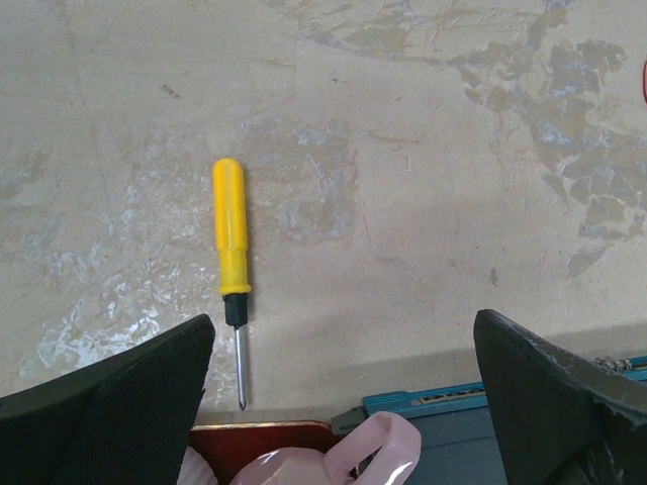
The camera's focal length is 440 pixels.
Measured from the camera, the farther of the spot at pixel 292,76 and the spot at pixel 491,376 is the spot at pixel 292,76.
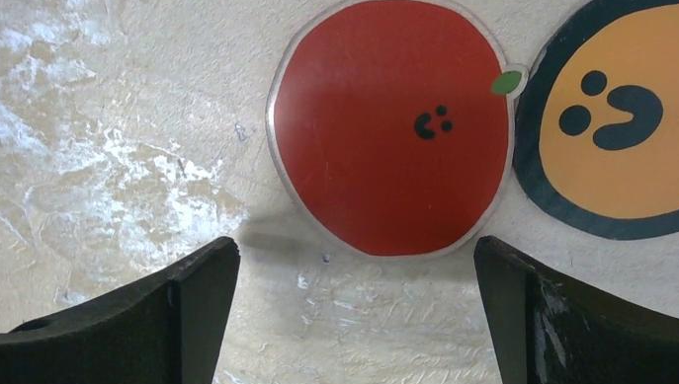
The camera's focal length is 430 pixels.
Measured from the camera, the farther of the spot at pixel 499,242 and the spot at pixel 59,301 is the spot at pixel 59,301.
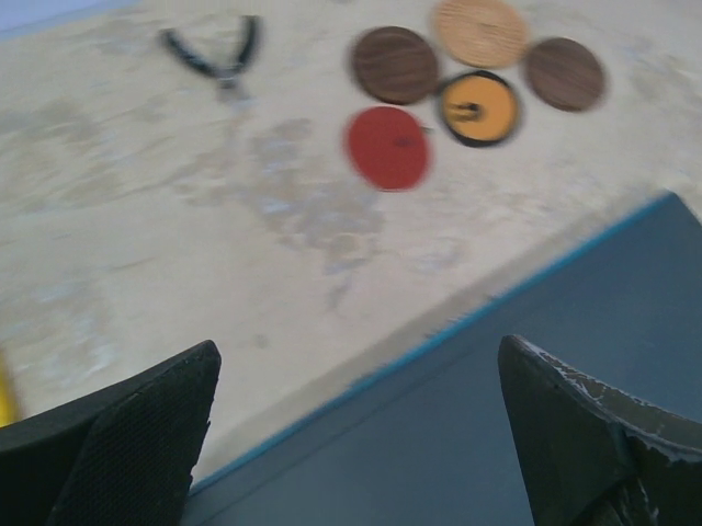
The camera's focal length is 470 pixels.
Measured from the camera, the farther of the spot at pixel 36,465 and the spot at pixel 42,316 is the spot at pixel 42,316.
